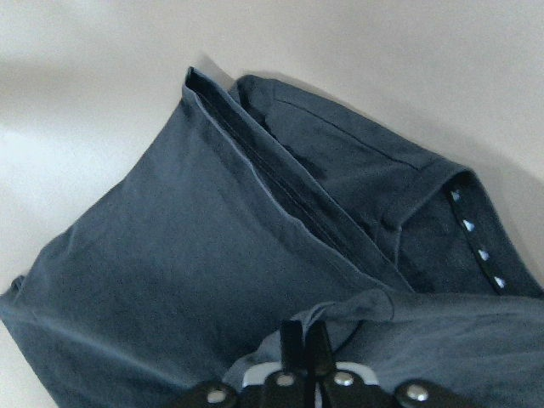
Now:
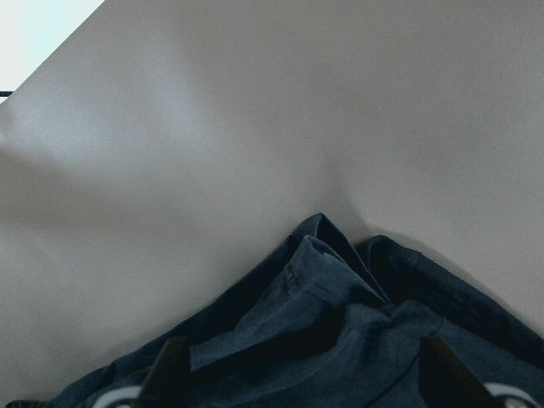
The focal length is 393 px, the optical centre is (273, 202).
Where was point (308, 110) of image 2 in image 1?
out of view
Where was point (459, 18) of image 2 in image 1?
out of view
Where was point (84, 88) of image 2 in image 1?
out of view
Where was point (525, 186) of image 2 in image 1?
out of view
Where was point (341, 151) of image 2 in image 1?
out of view
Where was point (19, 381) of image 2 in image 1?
out of view
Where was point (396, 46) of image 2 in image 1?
out of view
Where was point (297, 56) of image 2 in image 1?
out of view
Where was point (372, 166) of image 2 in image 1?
out of view
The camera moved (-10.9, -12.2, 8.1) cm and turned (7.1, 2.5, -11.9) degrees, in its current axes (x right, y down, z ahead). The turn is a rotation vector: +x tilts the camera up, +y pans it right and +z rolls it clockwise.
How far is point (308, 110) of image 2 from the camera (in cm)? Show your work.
Match in image 1: out of view, so can't triangulate
Estimated depth ≈ 26.7 cm
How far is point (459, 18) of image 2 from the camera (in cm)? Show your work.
Match in image 1: out of view, so can't triangulate
Estimated depth ≈ 25.0 cm
